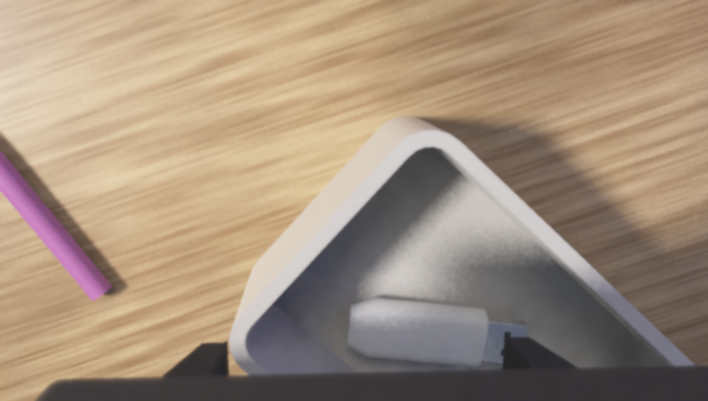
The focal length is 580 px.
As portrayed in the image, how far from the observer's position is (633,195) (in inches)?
6.49

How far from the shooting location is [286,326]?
0.517 ft

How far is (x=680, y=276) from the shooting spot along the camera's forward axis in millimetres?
171

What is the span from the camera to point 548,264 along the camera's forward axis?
165mm

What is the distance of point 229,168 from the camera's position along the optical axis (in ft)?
0.515

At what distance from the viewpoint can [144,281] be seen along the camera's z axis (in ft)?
0.534

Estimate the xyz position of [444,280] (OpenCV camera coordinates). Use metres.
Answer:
(0.026, 0.023, 0.164)

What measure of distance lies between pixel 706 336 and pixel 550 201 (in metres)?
0.067

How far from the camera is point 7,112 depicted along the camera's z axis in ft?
0.494

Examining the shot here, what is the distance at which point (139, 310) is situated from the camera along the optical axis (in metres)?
0.164

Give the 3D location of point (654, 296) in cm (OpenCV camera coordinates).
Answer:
(8.9, 2.8, 17.2)

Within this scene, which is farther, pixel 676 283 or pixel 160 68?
pixel 676 283

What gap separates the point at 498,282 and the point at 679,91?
0.072 metres

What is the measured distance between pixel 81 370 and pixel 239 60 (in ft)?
0.327

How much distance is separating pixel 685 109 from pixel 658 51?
1.8 cm
